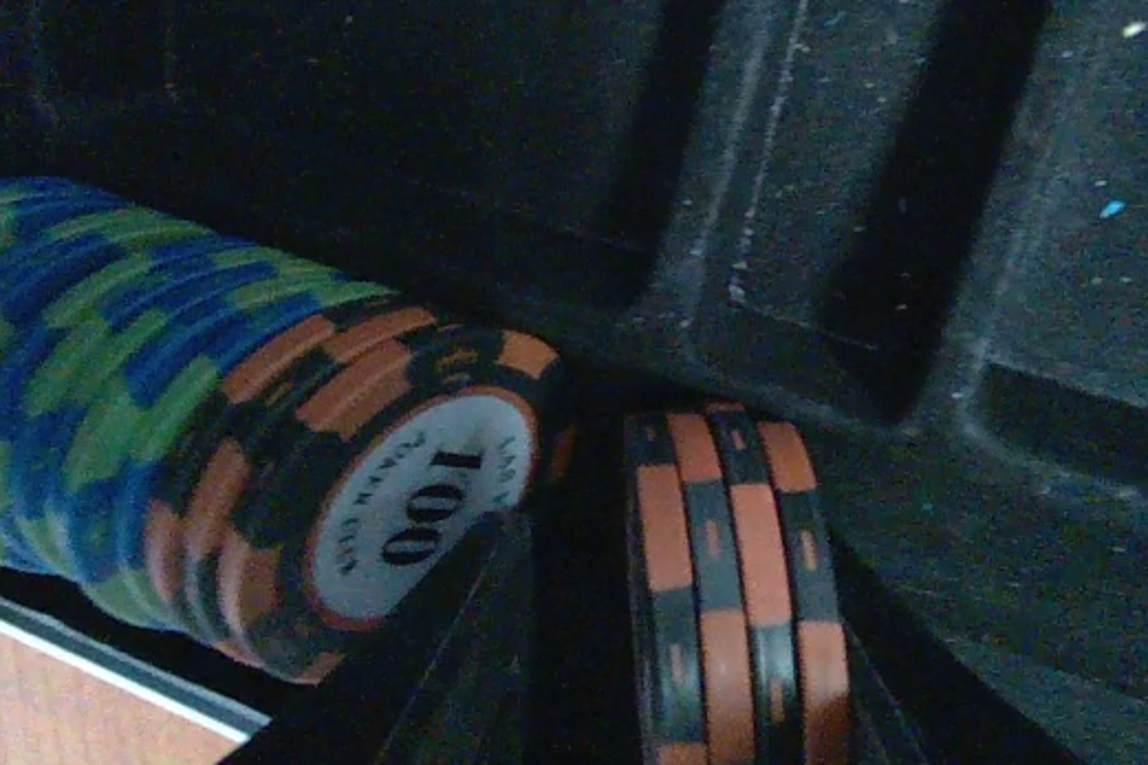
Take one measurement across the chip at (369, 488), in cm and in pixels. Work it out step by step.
True span ~ 3.6 cm
Edge pixels: (225, 617), (537, 341)
Apparent span = sqrt((537 - 225)**2 + (617 - 341)**2) = 417 px
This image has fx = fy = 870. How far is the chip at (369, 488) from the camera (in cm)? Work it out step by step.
Depth = focal length * true span / apparent span = 870 * 3.6 / 417 = 7.5 cm
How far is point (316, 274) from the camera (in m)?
0.084
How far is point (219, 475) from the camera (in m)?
0.070
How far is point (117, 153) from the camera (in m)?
0.095
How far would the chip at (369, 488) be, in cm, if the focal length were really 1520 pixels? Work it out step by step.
Depth = focal length * true span / apparent span = 1520 * 3.6 / 417 = 13.1 cm
